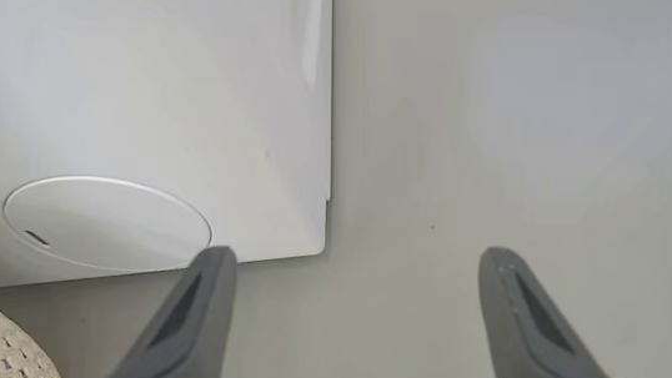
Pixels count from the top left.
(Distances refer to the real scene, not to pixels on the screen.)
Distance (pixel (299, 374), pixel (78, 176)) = 15.7 centimetres
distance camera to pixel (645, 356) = 30.3 centimetres
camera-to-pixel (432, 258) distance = 35.8 centimetres
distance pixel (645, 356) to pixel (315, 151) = 19.8 centimetres
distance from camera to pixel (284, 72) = 28.5 centimetres
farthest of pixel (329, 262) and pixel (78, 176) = Pixel (329, 262)
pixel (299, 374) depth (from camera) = 34.0 centimetres
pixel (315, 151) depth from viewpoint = 34.2 centimetres
